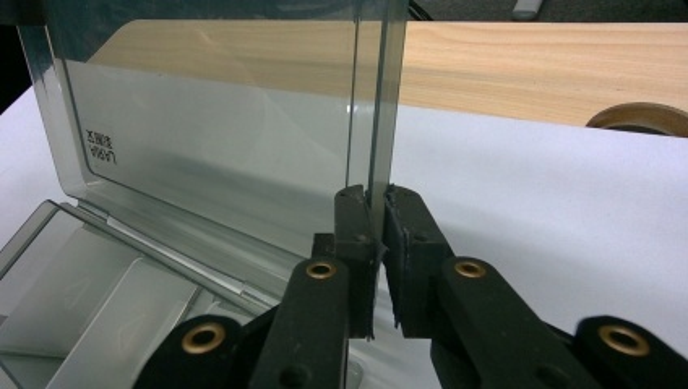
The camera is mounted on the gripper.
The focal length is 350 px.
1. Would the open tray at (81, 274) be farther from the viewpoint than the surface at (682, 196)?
yes
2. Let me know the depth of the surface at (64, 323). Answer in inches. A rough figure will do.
approx. 7 inches
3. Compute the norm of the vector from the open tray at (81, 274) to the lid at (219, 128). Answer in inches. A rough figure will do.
approx. 4 inches
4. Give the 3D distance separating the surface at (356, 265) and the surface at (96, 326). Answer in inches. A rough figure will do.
approx. 5 inches
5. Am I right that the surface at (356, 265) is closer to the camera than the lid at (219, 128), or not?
yes
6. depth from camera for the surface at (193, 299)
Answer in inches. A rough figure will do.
approx. 7 inches
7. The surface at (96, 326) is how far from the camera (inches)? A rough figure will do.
approx. 6 inches
